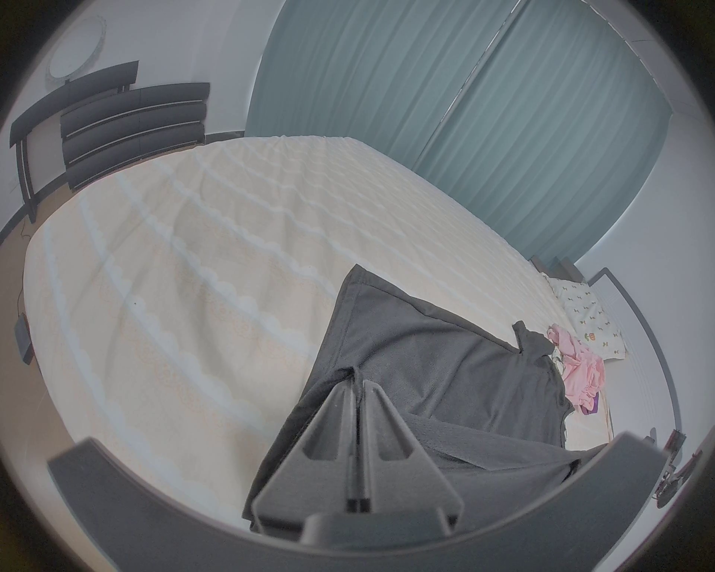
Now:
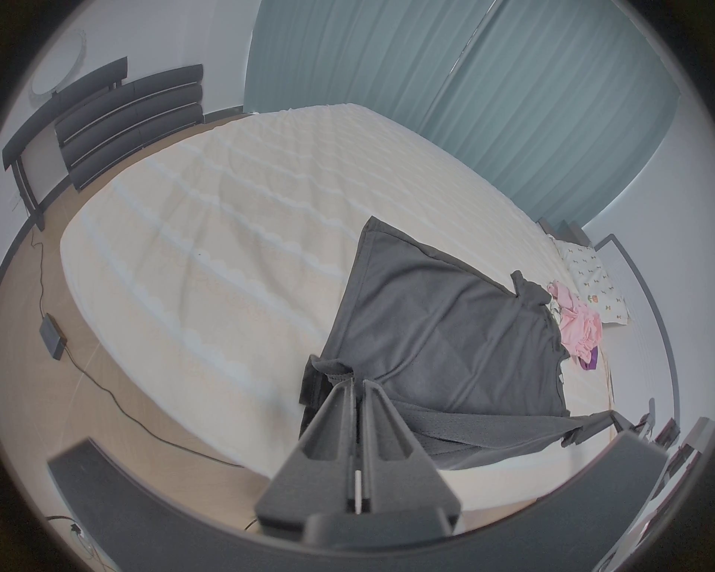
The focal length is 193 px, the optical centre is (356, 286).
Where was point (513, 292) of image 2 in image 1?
[516, 347]
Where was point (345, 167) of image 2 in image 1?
[332, 202]
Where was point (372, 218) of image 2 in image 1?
[357, 267]
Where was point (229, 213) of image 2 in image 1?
[180, 251]
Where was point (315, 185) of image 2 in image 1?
[292, 221]
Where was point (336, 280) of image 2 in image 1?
[301, 355]
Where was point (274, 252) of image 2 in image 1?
[223, 310]
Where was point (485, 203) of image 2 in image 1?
[481, 244]
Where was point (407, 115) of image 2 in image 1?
[403, 152]
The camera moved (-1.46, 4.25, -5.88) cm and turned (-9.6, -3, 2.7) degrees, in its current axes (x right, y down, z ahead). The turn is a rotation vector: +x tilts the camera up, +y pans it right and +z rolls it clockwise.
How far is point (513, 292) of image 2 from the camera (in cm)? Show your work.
Same point in image 1: (516, 347)
Lens distortion: too large to triangulate
Estimated depth: about 38.7 cm
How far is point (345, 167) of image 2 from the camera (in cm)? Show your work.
Same point in image 1: (332, 202)
Lens distortion: too large to triangulate
Estimated depth: about 39.3 cm
